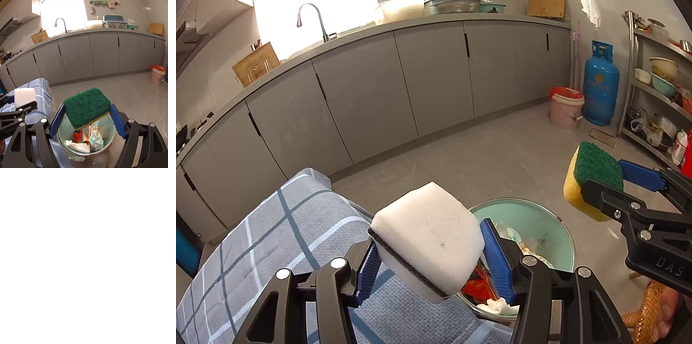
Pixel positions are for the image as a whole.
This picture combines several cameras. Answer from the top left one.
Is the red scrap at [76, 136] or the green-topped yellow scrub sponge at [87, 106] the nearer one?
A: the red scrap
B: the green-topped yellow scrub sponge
B
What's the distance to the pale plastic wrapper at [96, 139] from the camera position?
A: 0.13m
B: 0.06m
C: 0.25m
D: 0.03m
C
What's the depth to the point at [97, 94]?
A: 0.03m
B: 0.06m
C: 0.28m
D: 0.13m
D
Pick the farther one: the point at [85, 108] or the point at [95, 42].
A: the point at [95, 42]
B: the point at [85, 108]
A
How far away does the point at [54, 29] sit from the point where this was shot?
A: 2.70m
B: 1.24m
B
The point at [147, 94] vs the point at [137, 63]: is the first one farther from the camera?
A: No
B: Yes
A
